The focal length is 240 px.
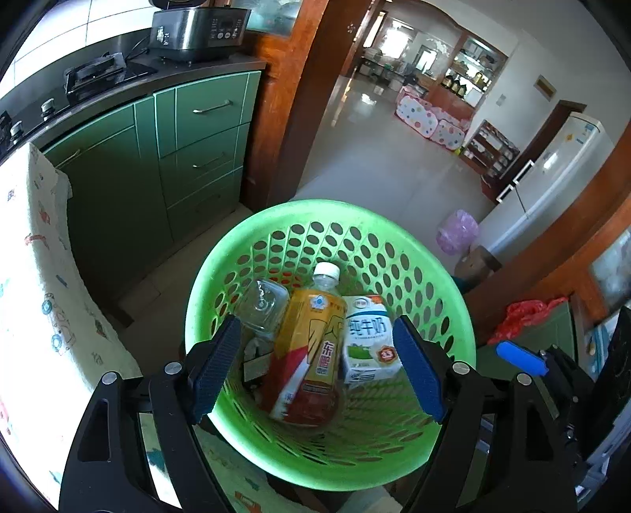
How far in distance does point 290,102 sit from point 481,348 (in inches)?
50.26

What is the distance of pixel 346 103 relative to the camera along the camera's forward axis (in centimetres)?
277.2

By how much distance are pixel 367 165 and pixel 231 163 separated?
4.278 ft

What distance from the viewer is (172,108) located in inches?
18.78

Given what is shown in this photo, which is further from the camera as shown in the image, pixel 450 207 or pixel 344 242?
pixel 450 207

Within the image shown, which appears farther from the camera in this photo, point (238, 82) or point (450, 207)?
point (450, 207)

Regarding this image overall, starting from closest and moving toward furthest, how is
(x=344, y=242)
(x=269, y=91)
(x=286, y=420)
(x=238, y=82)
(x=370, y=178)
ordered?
(x=286, y=420), (x=344, y=242), (x=238, y=82), (x=269, y=91), (x=370, y=178)

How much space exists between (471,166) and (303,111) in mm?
3446

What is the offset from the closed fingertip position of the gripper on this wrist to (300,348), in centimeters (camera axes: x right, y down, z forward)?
(-1.7, 5.7, 9.6)

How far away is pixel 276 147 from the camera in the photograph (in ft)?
2.90

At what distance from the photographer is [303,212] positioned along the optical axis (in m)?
0.24

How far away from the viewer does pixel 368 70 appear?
4061 mm

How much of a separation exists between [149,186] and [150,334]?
0.55 metres

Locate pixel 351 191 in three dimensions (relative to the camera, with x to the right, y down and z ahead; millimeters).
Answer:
(225, -420, 1587)

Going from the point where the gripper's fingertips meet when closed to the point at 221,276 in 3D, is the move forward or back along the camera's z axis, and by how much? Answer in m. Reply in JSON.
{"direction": "forward", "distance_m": 0.053}

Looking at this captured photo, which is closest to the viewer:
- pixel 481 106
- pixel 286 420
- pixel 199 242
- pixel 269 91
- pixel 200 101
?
pixel 286 420

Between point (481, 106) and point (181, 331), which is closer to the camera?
point (181, 331)

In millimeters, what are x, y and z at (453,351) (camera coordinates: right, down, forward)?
(147, 104, 219)

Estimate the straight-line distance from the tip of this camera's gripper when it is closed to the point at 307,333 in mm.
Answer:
116

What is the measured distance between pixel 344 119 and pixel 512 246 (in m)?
2.07

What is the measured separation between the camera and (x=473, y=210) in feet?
7.13

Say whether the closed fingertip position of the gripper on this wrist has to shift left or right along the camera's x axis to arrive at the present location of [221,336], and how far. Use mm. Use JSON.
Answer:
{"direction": "left", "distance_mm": 38}

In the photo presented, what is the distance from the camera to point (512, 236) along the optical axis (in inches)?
46.49

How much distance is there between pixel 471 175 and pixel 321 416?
11.989 feet

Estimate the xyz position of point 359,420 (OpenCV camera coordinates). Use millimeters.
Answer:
(49, 194, 235)

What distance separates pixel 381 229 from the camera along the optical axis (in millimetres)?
270

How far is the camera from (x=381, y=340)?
0.868 ft
